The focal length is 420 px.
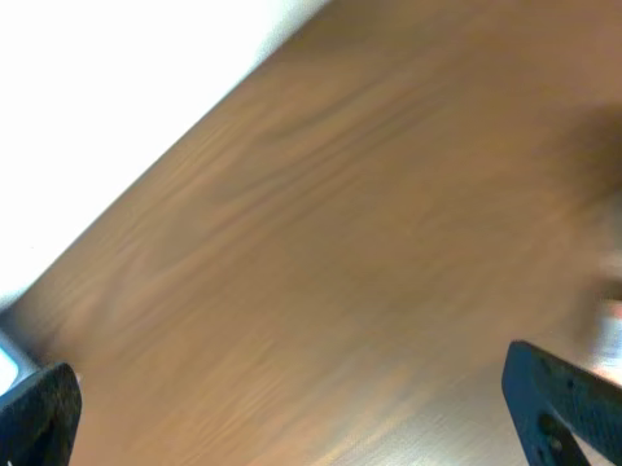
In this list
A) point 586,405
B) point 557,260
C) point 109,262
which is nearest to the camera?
point 586,405

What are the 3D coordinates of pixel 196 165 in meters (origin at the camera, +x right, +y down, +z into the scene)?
(-0.122, -0.072, 0.438)

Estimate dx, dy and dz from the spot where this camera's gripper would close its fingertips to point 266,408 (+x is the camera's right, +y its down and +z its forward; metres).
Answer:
(-0.035, 0.130, 0.298)

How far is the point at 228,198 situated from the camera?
1.393 ft

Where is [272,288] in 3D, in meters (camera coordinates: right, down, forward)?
(-0.037, 0.053, 0.403)

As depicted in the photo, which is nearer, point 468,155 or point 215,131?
point 468,155

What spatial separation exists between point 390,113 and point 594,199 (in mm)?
176

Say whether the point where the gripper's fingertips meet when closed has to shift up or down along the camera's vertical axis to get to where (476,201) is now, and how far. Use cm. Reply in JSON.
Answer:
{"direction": "up", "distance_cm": 6.1}

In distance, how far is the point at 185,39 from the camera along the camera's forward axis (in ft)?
1.114

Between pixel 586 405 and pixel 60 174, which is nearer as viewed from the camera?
pixel 586 405

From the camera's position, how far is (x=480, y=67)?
1.227ft

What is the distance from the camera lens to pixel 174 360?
42.2 centimetres

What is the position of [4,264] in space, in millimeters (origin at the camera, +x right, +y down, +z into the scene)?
(-330, 34, 426)

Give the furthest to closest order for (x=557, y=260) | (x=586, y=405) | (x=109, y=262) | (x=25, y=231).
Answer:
(x=109, y=262) → (x=25, y=231) → (x=557, y=260) → (x=586, y=405)

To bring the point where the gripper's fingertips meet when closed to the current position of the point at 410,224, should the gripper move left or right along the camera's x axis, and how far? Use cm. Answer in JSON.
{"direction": "right", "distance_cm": 9.4}

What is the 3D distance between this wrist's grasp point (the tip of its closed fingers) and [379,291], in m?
0.291

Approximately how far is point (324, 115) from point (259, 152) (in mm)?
73

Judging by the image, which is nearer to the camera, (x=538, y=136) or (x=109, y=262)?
(x=538, y=136)

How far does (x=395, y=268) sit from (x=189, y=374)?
0.230 meters

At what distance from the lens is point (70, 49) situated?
28.2cm

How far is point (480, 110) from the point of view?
37.0 cm

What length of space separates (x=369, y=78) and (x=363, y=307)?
213 millimetres

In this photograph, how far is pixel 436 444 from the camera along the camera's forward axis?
0.353 metres

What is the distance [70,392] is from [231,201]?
0.346m

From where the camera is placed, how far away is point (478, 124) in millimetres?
370

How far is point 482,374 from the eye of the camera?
1.146ft
